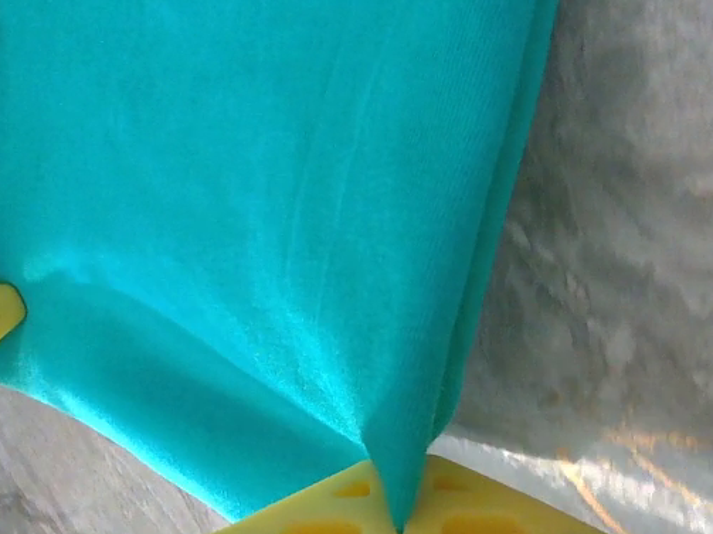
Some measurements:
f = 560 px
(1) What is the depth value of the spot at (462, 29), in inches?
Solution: 4.0 inches
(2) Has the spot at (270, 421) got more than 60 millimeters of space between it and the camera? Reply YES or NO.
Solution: YES
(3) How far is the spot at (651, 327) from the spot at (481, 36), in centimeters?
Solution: 6.3 centimeters
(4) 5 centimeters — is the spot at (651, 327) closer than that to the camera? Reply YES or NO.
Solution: NO
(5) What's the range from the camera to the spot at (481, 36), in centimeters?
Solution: 10.0 centimeters
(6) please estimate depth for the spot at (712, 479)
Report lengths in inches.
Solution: 3.8 inches
